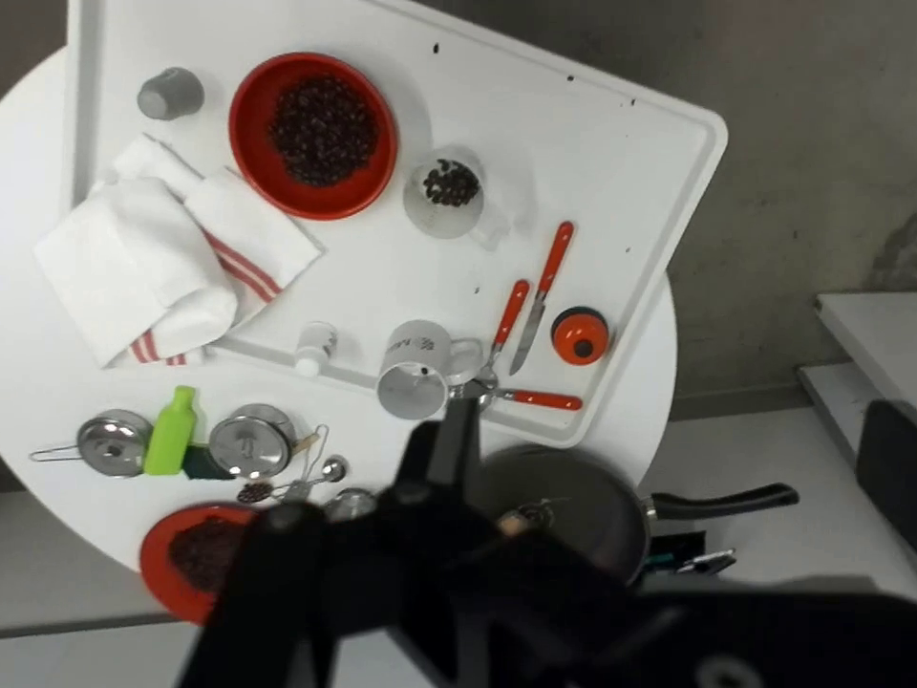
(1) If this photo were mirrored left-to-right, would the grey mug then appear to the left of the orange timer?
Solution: no
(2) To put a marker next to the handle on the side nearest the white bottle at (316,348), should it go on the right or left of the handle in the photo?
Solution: left
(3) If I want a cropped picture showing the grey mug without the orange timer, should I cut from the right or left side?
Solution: right
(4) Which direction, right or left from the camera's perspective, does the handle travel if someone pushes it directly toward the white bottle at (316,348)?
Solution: left
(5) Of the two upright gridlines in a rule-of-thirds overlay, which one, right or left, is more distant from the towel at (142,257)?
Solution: right
